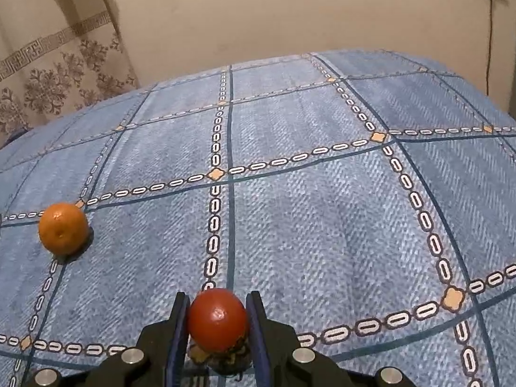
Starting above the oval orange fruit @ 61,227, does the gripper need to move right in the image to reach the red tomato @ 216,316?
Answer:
yes
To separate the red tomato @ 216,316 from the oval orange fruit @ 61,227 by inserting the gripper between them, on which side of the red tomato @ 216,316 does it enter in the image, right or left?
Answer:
left
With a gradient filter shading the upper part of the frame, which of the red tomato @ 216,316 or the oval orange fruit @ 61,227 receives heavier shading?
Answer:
the oval orange fruit
